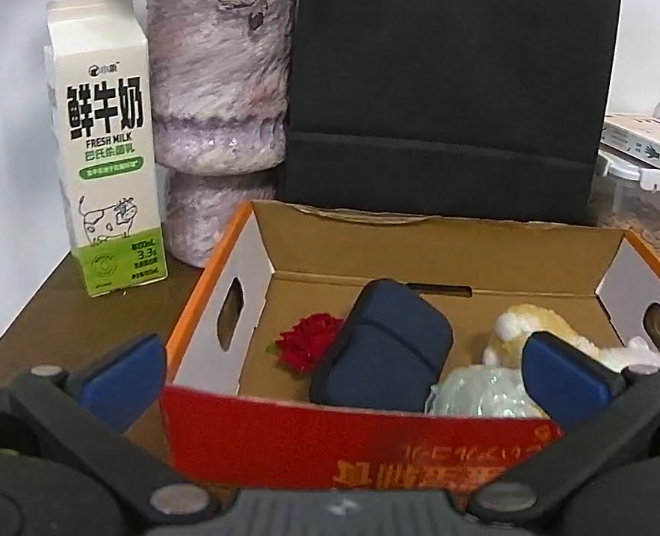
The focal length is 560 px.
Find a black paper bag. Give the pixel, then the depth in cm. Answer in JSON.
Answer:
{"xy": [454, 61], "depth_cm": 39.2}

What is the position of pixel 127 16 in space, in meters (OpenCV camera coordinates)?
(-0.154, -0.184, 0.368)

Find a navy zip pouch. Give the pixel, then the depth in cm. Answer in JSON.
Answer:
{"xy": [387, 356], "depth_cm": 32.0}

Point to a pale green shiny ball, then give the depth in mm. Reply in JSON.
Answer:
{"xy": [480, 394], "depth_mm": 270}

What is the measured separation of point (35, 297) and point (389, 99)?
0.33 m

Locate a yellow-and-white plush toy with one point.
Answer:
(529, 327)

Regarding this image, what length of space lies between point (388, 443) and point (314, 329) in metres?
0.12

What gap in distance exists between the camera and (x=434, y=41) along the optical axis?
38.6 centimetres

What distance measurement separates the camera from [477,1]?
0.37 meters

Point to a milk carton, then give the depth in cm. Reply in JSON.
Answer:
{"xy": [107, 158], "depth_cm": 38.5}

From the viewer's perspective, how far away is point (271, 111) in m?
0.42

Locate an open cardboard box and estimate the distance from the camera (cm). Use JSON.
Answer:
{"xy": [350, 439], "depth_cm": 25.1}

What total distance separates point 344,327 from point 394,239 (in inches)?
5.08

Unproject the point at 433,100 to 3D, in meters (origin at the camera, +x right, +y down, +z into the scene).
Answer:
(0.079, -0.127, 0.408)

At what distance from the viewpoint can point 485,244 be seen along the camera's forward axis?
44.3 cm

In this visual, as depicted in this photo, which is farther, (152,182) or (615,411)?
(152,182)

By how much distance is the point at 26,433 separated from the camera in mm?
85

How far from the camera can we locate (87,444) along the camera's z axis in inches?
2.88

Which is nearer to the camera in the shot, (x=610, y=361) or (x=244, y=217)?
(x=610, y=361)

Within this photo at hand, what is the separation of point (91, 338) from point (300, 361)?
160mm

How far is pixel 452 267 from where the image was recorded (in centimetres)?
45.6

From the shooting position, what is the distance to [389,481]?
0.877 feet

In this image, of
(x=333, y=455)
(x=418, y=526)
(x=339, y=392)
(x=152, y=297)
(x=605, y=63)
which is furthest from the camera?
(x=152, y=297)
